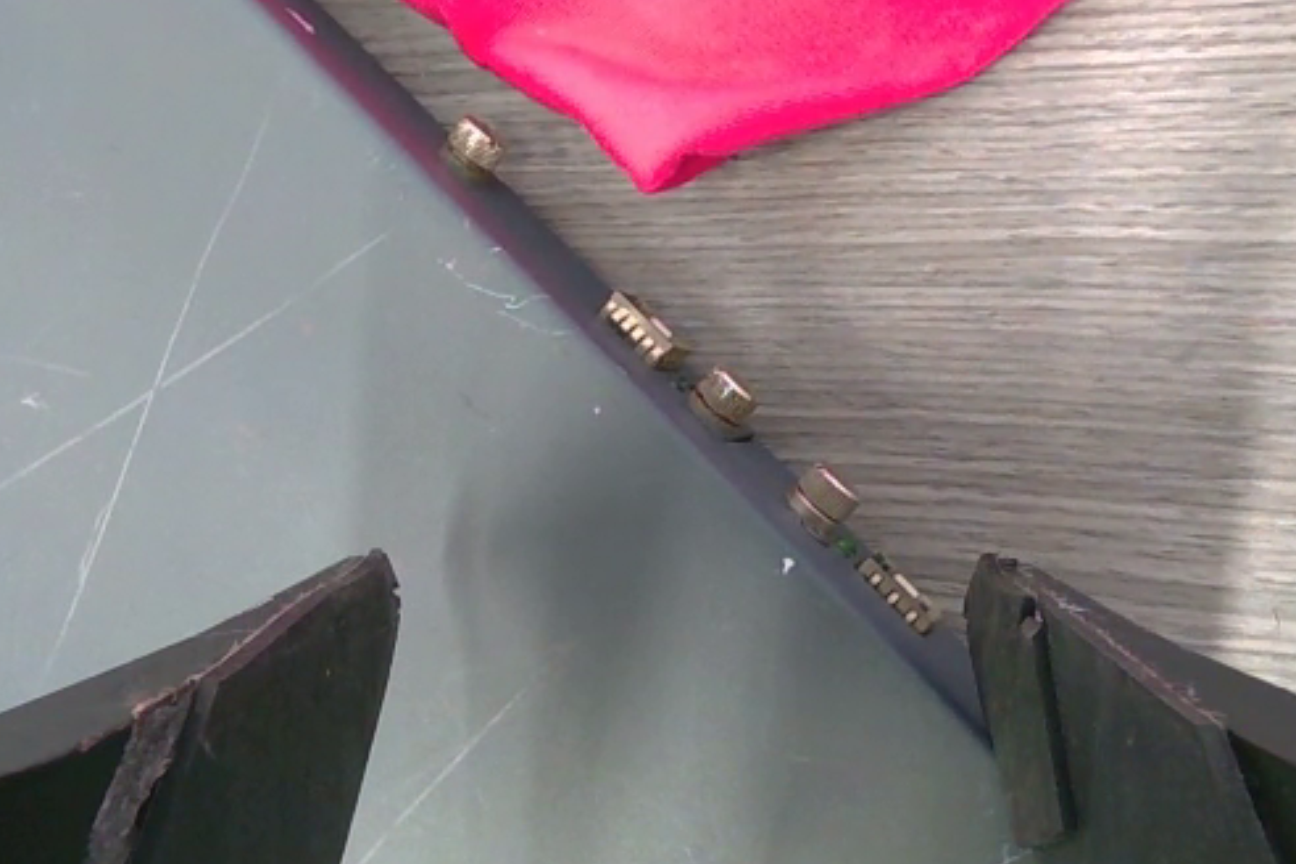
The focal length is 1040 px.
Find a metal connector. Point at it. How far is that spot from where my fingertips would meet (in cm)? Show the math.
Where the fingertips would meet: pixel (680, 590), depth ≈ 14.9 cm
Metal connector: pixel (896, 591), depth ≈ 16.1 cm
Forward = object depth - fingertip depth = 16.1 - 14.9 = 1.2 cm
Right of the fingertips ≈ 3.4 cm
Down from the fingertips ≈ 0.2 cm
Straight-line distance = √(forward² + right² + down²) = √(1.2² + 3.4² + 0.2²) = 3.6 cm
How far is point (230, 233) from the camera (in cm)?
18.3
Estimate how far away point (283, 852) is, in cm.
11.1
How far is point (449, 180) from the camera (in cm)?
17.5
